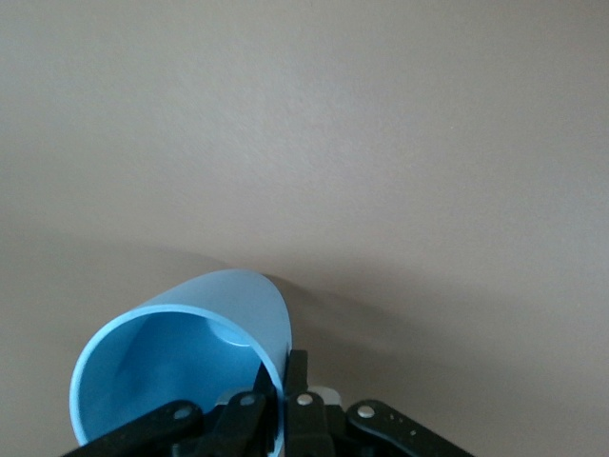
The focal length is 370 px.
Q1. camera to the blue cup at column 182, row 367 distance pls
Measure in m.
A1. About 0.181m

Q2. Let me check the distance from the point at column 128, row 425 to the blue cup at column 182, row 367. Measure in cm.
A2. About 7.7cm

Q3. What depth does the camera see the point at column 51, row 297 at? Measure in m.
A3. About 0.259m

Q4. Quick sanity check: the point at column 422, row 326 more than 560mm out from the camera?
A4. No

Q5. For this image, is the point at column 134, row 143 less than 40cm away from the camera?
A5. Yes

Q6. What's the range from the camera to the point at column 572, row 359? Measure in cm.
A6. About 25.3cm

